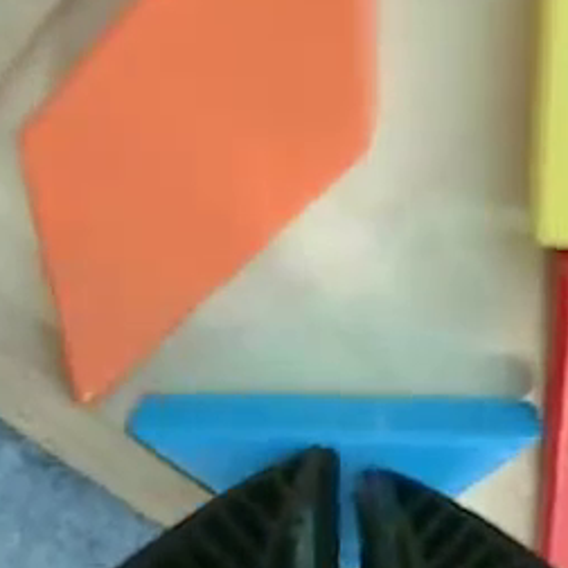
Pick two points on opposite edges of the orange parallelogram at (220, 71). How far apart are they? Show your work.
True size ~ 2.7 cm
Opposite edges: (135, 0), (341, 172)
Size in the image = sqrt((341 - 135)**2 + (172 - 0)**2) = 268 px
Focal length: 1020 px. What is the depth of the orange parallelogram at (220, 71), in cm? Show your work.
Depth = focal length * true size / size in the image = 1020 * 2.7 / 268 = 10.3 cm
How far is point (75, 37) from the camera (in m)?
0.104
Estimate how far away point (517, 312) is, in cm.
12.1
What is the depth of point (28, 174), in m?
0.112
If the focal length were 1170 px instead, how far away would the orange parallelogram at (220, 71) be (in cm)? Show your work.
Depth = focal length * true size / size in the image = 1170 * 2.7 / 268 = 11.8 cm
